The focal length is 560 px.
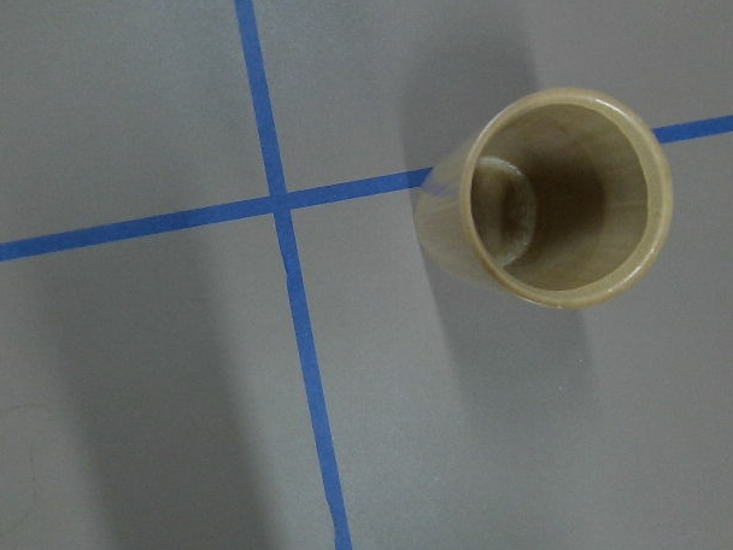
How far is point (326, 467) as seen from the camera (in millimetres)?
332

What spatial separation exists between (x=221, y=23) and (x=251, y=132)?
63 millimetres

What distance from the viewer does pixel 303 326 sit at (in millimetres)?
327

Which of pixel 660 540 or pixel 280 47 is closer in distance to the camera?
pixel 280 47

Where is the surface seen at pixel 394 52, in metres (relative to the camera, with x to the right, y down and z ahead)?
(0.016, -0.129, 0.321)

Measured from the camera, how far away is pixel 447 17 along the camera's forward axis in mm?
321

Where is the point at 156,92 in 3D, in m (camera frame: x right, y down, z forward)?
(-0.118, -0.103, 0.314)

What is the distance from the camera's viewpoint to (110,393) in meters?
0.323

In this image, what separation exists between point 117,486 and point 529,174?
0.980 feet

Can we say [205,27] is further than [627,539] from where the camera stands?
No

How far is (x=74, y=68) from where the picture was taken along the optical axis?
1.021ft

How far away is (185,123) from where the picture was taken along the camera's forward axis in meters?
0.316

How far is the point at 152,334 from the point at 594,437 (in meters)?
0.271

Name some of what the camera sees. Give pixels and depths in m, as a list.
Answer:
- wooden cup (555, 199): 0.305 m

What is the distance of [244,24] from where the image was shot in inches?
12.40

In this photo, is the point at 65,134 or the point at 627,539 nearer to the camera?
the point at 65,134

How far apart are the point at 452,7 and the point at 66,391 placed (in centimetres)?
31.3

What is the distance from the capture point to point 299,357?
32.7 centimetres
